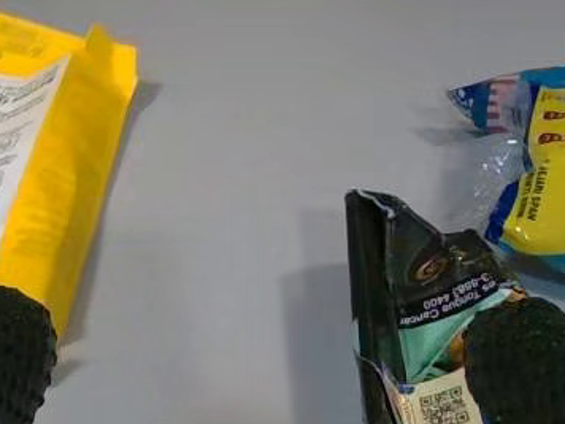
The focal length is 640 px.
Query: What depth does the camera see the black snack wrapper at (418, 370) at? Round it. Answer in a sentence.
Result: From where the picture was taken, the black snack wrapper at (418, 370) is about 6 inches away.
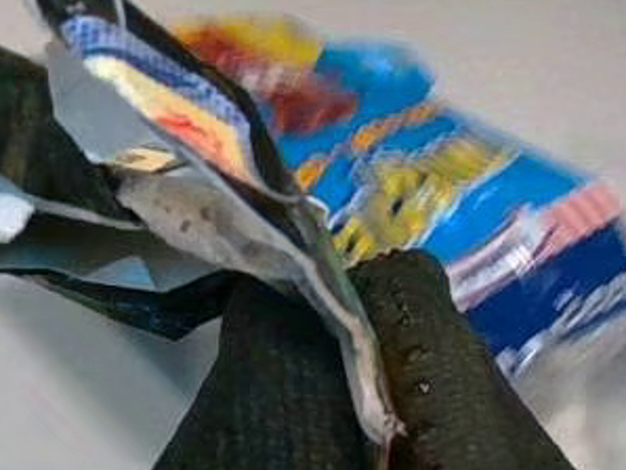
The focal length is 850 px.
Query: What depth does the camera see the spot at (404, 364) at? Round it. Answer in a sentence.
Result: From where the picture was taken, the spot at (404, 364) is about 3 inches away.
